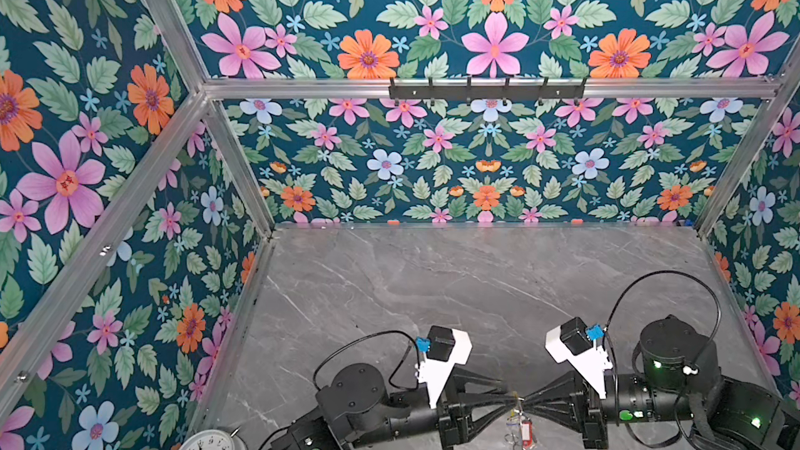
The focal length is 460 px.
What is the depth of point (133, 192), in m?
0.74
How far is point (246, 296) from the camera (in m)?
1.14
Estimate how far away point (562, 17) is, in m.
0.85
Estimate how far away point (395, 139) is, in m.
1.06
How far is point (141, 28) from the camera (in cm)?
80.8
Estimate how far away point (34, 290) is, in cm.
60.9
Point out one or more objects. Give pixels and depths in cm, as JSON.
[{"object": "black hook rail", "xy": [508, 91], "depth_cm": 93.3}]
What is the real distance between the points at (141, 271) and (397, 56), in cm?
62.1
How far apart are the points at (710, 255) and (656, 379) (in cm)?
87.8
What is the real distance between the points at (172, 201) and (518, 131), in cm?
74.0
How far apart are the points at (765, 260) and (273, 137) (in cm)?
115.5
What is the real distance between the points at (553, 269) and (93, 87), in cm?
95.1
